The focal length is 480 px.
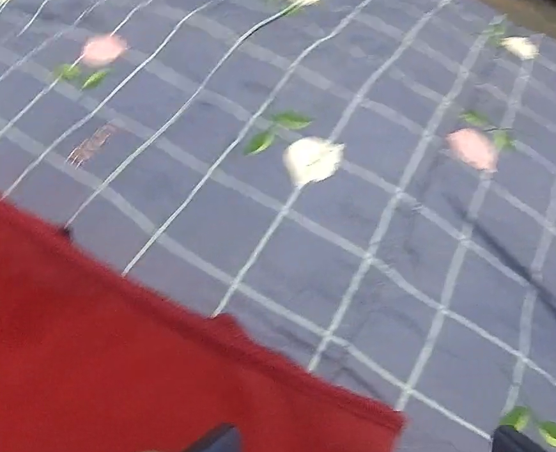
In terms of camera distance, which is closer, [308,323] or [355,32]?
[308,323]

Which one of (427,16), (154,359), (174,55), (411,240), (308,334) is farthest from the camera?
(427,16)

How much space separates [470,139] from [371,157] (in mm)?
103

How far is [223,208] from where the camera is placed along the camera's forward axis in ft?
1.165

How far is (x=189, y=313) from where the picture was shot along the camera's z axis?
0.935 ft

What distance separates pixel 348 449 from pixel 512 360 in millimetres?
147

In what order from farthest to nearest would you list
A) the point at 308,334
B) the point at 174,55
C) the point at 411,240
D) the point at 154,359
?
the point at 174,55 > the point at 411,240 > the point at 308,334 > the point at 154,359

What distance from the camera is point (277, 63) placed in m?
0.445

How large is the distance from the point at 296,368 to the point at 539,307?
0.664 feet

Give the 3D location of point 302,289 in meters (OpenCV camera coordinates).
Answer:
(0.017, 0.043, 0.323)

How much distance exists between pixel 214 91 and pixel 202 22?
0.368ft

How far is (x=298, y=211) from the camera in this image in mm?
357

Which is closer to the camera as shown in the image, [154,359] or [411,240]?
[154,359]

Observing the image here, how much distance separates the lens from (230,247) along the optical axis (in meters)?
0.337

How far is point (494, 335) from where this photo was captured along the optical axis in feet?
1.022

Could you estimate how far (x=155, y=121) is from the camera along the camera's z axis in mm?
401

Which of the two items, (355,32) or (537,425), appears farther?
(355,32)

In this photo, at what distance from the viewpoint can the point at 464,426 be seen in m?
0.272

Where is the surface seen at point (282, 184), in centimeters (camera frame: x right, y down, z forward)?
(0.3, -3.2, 37.0)

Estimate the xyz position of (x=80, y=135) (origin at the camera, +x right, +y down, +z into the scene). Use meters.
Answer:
(-0.174, -0.084, 0.389)

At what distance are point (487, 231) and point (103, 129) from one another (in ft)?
1.099

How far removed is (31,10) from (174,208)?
15.13 inches

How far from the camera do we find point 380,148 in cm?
39.5
